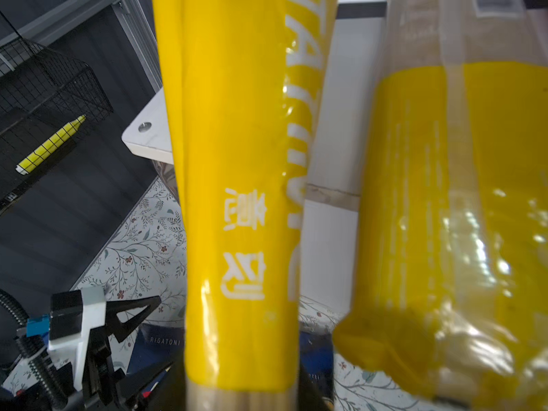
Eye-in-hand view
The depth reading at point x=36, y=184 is forty-one centimetres.
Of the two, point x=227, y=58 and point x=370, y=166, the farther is point x=370, y=166.
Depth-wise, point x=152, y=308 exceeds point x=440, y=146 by twenty-one centimetres.
